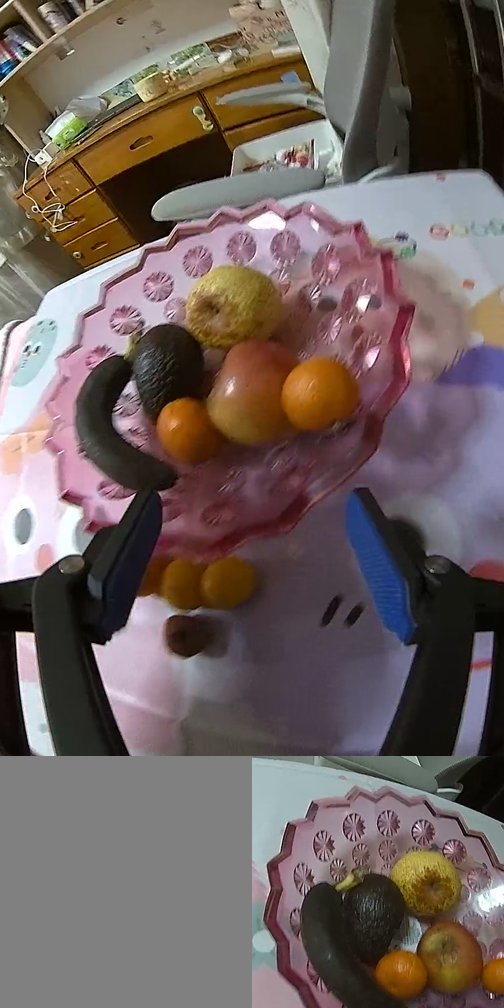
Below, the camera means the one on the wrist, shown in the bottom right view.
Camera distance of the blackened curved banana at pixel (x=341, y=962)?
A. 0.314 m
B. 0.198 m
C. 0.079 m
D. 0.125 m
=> B. 0.198 m
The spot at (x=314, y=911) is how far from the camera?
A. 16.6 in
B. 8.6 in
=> B. 8.6 in
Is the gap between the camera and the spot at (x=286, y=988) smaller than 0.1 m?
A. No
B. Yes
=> A. No
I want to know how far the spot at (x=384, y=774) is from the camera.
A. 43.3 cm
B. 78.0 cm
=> A. 43.3 cm
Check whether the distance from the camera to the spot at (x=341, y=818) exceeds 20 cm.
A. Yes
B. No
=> A. Yes
